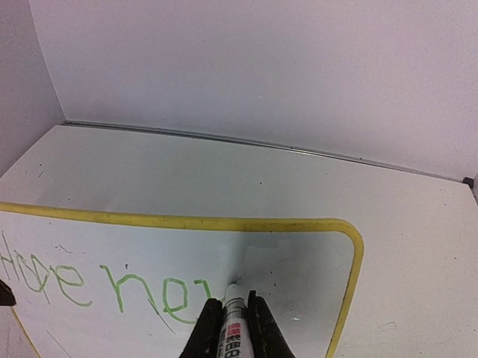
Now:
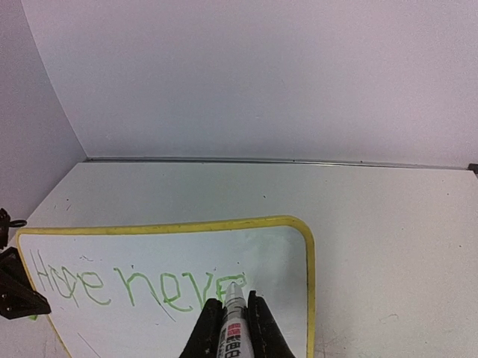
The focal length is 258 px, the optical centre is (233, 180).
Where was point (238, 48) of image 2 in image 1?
[253, 19]
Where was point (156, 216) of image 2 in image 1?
[138, 192]
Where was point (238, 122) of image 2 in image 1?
[238, 99]
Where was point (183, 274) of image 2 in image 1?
[195, 282]
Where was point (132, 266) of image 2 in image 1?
[126, 266]
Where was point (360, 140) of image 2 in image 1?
[363, 137]
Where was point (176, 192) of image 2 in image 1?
[162, 167]
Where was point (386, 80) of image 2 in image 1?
[402, 80]
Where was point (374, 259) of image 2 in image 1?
[374, 264]
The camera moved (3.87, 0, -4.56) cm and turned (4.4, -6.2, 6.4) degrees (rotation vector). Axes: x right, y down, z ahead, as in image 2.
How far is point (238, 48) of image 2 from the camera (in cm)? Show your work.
Same point in image 1: (253, 19)
Lens distortion: too large to triangulate
Estimated depth ≈ 45.2 cm
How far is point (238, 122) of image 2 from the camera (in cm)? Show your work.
Same point in image 1: (238, 99)
Lens distortion: small
Without the rotation = (238, 99) rotated by (-4.4, 6.2, -6.4) degrees = (258, 118)
Disparity in x = 258 - 238 = 20 px
Pixels from centre = 258 - 233 = 25 px
Depth = (focal length * move right - pixels from centre * move ahead) / disparity = (258 * 3.87 - 25 * (-4.56)) / 20 = (998.46 - (-114)) / 20 = 1112.46 / 20 = 55.6 cm
